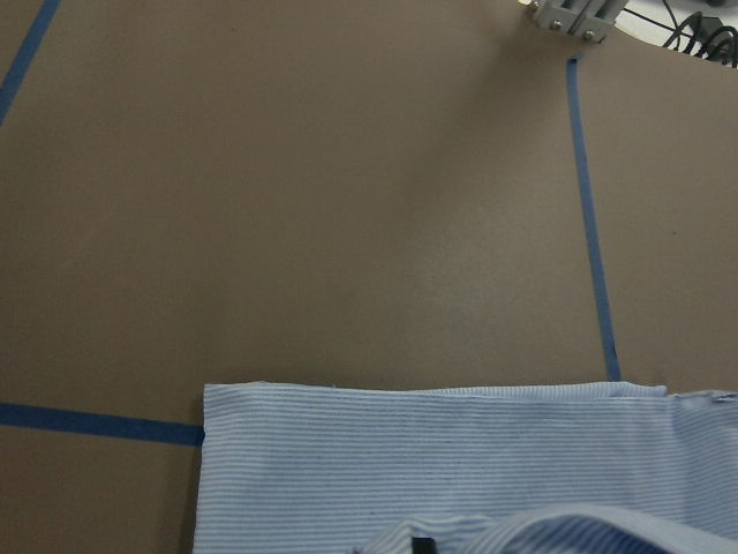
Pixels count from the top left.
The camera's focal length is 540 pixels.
What is the distance between the camera and point column 697, row 111?

That's 0.483 m.

Which is nearest the camera out of point column 700, row 420 and point column 287, row 388?

Point column 287, row 388 is closer to the camera.

What depth would a depth sensor at the camera report for point column 234, row 232?

The depth is 0.323 m.

